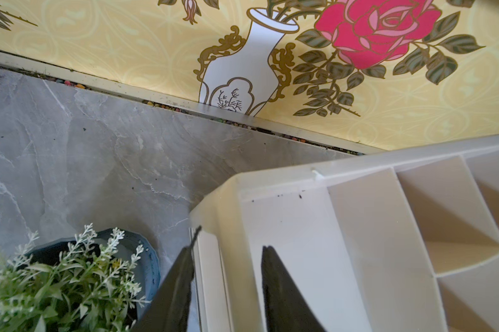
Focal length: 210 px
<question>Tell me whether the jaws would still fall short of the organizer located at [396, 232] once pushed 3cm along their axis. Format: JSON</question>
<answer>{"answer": false}</answer>
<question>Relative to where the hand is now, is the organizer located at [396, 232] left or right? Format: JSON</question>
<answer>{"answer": "right"}</answer>
